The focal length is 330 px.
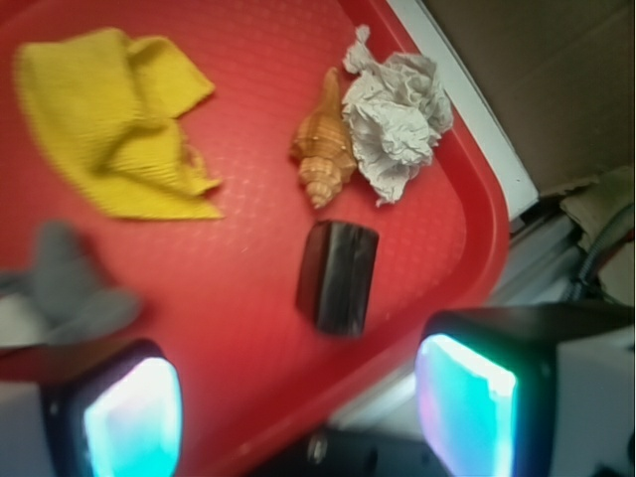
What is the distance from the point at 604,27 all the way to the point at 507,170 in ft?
0.310

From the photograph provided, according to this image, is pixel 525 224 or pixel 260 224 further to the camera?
pixel 525 224

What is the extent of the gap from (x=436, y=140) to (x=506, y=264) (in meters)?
0.082

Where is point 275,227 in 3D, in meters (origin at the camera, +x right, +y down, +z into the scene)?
(-0.014, -0.008, 0.170)

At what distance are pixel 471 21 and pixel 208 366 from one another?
0.247m

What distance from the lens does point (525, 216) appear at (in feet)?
0.673

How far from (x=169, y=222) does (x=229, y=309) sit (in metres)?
0.053

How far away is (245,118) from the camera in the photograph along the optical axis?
0.172 meters

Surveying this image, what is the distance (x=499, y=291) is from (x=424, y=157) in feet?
0.305

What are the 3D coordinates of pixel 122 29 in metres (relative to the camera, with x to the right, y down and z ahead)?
(-0.096, -0.115, 0.165)

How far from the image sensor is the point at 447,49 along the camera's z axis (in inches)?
7.99

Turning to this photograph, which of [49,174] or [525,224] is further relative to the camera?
[525,224]

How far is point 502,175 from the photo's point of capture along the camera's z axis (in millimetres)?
204

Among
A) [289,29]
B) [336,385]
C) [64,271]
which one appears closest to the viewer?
[64,271]

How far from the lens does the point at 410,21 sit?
200 mm

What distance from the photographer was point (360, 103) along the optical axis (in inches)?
5.35

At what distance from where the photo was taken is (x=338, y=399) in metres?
0.153

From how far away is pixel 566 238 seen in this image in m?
0.191

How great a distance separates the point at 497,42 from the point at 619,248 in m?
0.149

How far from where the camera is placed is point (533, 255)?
7.43 inches

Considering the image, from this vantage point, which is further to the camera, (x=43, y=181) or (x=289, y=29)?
(x=289, y=29)

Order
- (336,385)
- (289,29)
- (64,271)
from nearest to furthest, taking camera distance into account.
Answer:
(64,271) → (336,385) → (289,29)

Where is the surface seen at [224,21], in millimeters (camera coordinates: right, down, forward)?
(-43, -123, 175)
